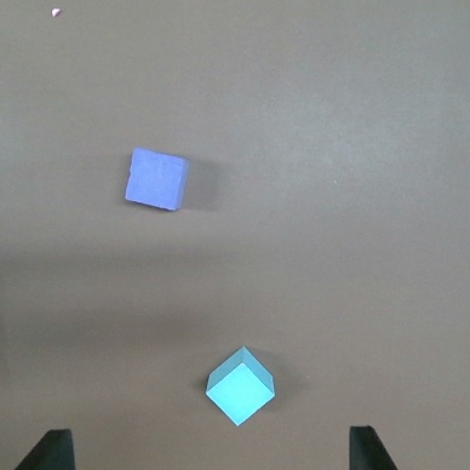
<question>Before the grasp: does the light-blue cube at (x=239, y=389) fit within a 1.5 inches grip aperture?
a: Yes b: No</question>
<answer>b</answer>
<question>What's the depth of the light-blue cube at (x=239, y=389) in this frame?
a: 22.4 inches b: 39.4 inches c: 12.8 inches</question>
<answer>a</answer>
